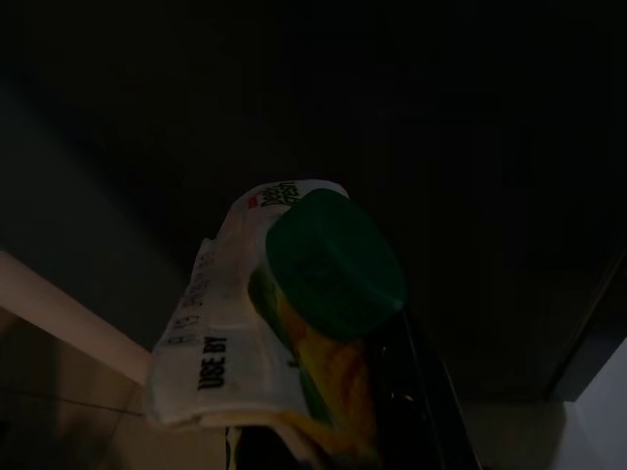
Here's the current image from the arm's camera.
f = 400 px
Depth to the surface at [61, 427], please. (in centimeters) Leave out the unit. 94
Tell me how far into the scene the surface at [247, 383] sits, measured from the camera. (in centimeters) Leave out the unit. 8
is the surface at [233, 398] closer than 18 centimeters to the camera yes
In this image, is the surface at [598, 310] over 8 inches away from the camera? yes
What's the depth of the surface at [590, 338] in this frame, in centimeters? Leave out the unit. 53
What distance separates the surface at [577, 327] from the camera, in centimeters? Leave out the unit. 52
